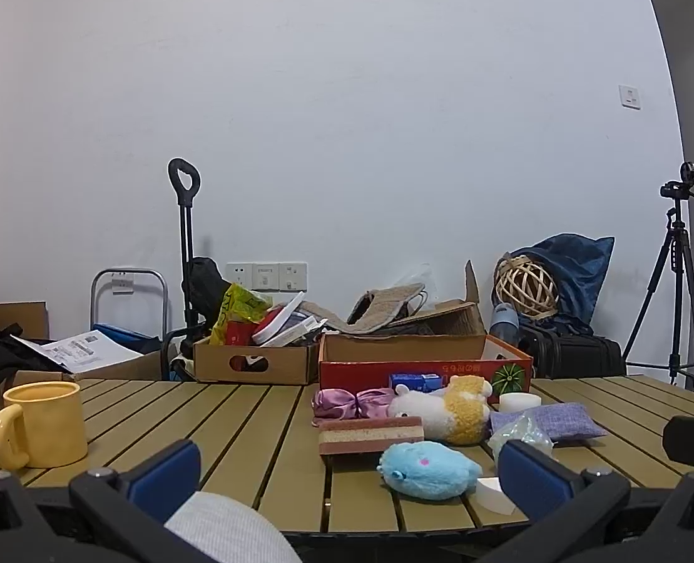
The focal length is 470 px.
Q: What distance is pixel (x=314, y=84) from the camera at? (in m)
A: 1.43 meters.
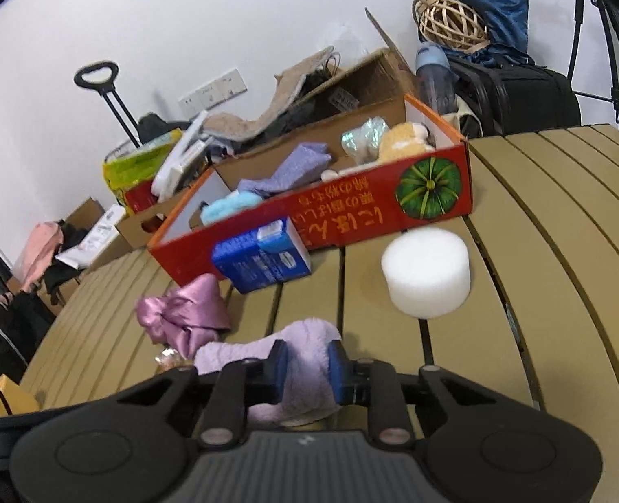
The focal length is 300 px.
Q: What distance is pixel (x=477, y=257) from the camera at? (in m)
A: 0.20 meters.
